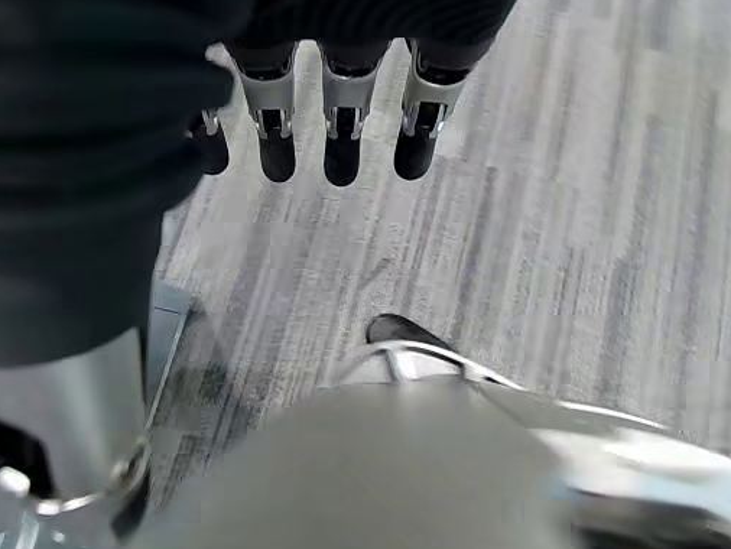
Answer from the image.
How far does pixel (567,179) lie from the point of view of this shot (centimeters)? roughly 60.9 centimeters
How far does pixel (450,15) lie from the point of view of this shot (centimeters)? roughly 9.2 centimeters
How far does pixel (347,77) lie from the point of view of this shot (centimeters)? roughly 14.3 centimeters
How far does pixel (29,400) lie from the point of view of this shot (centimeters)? roughly 5.8 centimeters
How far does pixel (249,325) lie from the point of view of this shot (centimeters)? roughly 54.6 centimeters
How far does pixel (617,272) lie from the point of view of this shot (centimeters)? roughly 59.7 centimeters
